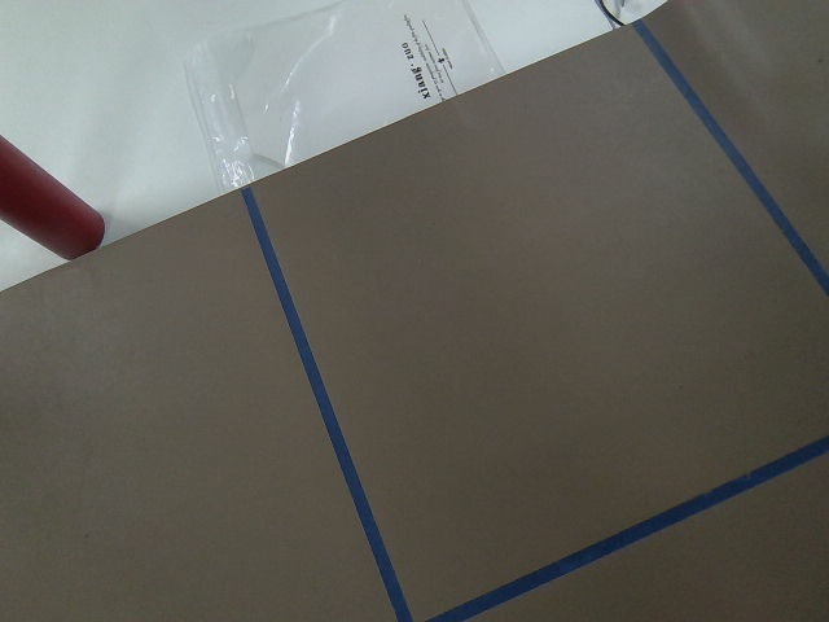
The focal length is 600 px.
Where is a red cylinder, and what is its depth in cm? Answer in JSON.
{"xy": [39, 206], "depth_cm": 58.4}
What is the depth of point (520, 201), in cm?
52.3
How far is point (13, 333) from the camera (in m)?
0.53
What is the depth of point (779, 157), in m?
0.51
